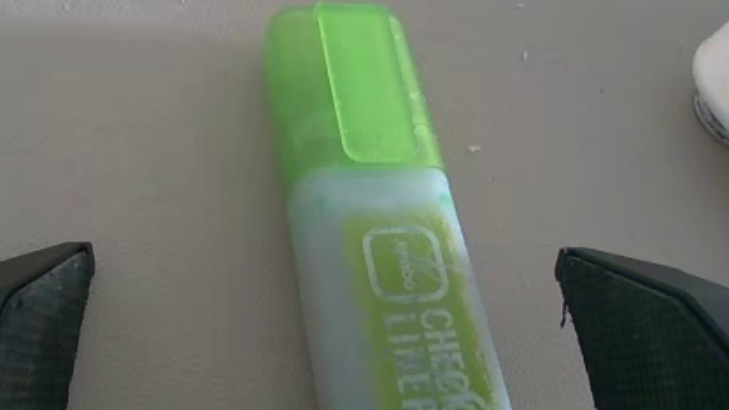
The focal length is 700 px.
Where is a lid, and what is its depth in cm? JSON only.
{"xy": [349, 107], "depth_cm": 10.5}
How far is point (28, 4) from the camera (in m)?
0.128
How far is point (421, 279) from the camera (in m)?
0.092
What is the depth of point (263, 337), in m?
0.103
